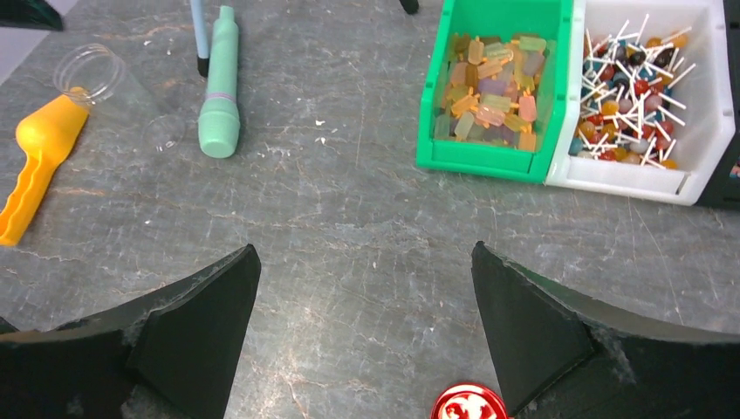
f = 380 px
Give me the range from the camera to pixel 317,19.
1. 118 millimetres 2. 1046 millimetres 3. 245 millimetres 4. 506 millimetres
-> 4
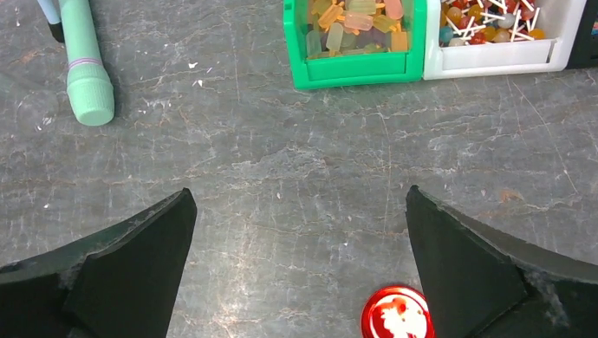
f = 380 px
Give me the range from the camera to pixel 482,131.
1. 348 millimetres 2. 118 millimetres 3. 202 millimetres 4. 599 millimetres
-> 1
